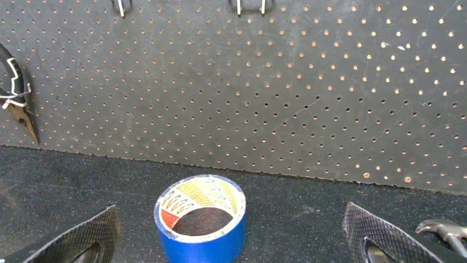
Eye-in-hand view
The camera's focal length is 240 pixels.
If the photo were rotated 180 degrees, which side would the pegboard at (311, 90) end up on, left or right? Left
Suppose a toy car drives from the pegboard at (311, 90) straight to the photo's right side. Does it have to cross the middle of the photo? No
